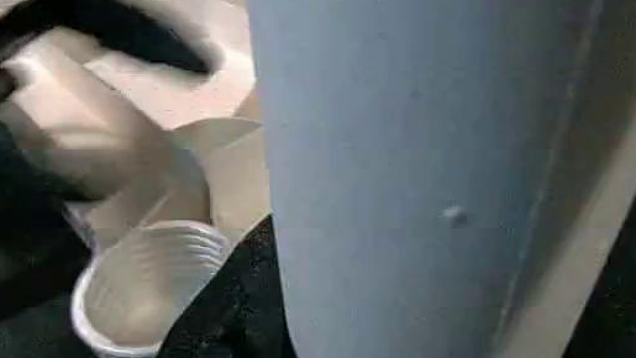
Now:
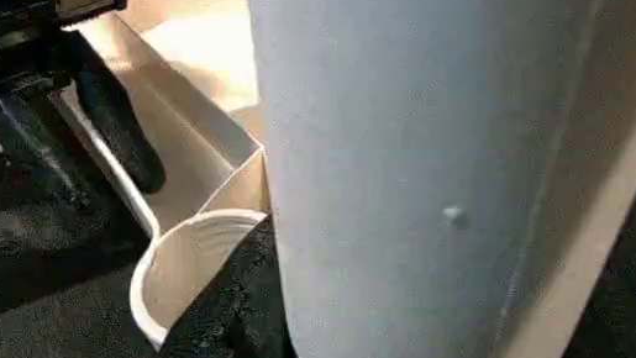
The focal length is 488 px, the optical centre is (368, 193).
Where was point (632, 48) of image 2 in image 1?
on the gripper
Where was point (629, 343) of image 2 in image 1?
on the gripper
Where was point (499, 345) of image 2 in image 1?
on the gripper
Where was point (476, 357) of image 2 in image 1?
on the gripper
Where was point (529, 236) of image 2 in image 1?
on the gripper
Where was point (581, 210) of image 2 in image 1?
on the gripper
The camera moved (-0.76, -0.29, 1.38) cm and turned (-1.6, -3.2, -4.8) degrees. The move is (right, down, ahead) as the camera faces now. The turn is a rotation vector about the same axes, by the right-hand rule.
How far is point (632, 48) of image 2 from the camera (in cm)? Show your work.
Same point in image 1: it moves with the camera, so can't triangulate
Depth by eye ≈ 4.3 cm
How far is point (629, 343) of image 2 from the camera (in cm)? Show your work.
Same point in image 1: it moves with the camera, so can't triangulate
Depth by eye ≈ 6.6 cm
